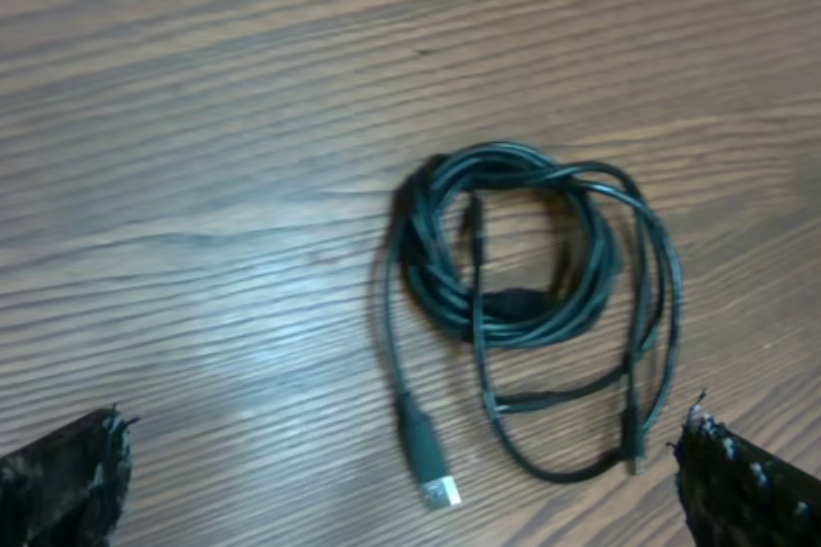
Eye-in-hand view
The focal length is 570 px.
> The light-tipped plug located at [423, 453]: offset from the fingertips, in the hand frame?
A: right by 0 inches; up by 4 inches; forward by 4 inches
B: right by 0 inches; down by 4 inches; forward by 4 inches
B
